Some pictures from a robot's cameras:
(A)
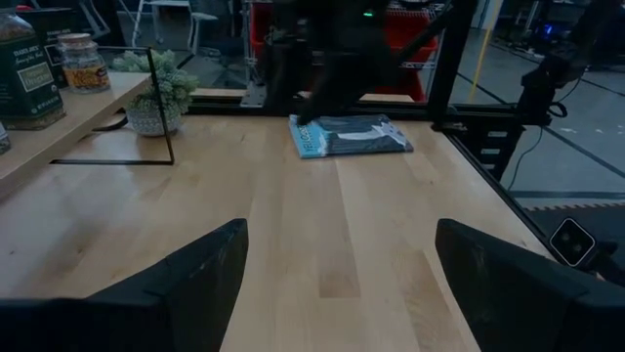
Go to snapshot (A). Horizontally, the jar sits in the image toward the left.
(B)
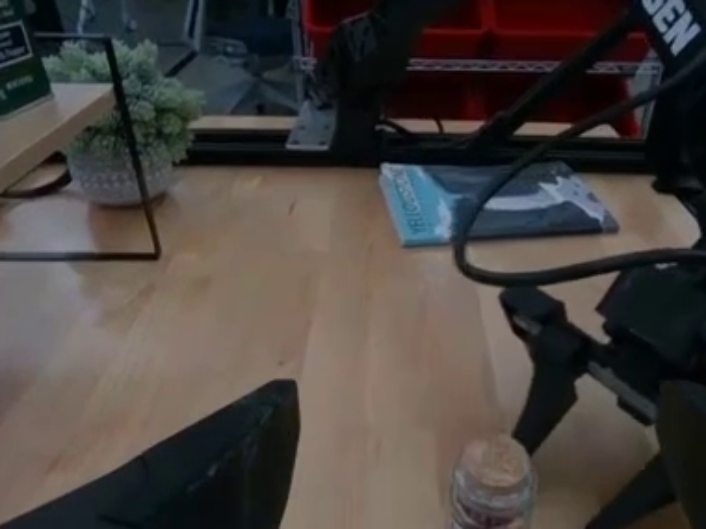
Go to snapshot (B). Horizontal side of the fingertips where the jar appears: right
